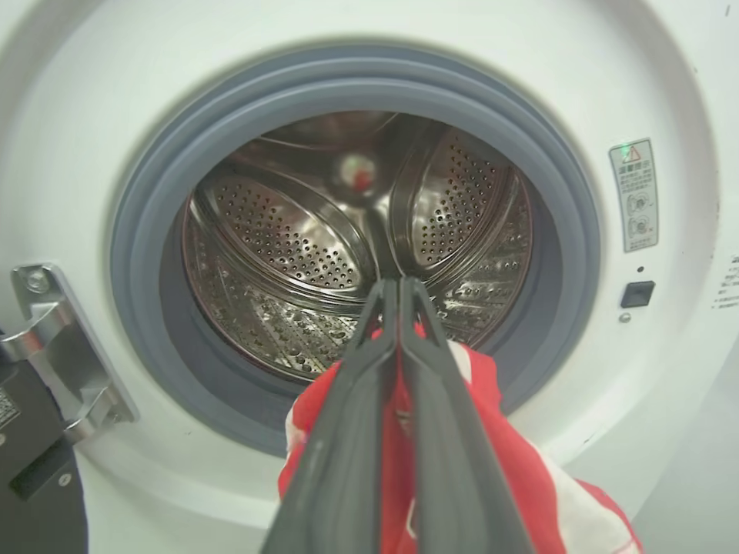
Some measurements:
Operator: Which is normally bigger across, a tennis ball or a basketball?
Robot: A basketball is normally bigger across than a tennis ball.
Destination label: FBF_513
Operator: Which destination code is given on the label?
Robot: The destination code is FBF_513.
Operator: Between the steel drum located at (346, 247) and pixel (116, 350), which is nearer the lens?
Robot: Pixel (116, 350).
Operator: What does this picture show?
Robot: A gripper holds a red and white cloth in front of the open, empty drum of a front-loading washing machine.
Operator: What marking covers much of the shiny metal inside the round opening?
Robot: Many small round holes
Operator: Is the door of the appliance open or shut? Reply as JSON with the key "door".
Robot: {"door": "open"}
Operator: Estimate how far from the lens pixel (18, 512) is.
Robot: 236 mm.
